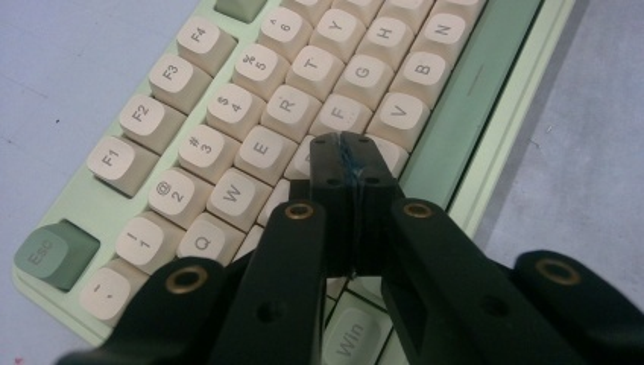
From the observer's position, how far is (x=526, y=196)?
12.7 centimetres

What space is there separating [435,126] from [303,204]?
0.060 m

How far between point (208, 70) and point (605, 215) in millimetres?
160

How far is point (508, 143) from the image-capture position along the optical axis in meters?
0.115

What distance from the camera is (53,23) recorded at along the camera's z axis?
0.659 feet

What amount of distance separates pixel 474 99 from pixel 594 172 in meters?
0.060

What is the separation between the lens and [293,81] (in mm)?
123

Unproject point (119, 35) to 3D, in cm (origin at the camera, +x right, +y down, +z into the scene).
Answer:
(-11.7, -8.5, 18.9)

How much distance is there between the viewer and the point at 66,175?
16.5 centimetres

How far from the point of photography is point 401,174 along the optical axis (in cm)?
11.3

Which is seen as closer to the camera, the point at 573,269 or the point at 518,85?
the point at 573,269

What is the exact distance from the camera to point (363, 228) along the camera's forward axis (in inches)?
3.29

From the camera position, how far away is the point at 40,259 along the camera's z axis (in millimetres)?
108

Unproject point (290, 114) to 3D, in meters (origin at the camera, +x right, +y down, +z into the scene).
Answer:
(-0.011, -0.024, 0.119)

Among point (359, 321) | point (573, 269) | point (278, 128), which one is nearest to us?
point (573, 269)

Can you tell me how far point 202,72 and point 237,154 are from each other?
0.126 ft

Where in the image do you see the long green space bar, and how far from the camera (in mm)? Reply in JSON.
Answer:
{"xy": [470, 98], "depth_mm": 112}
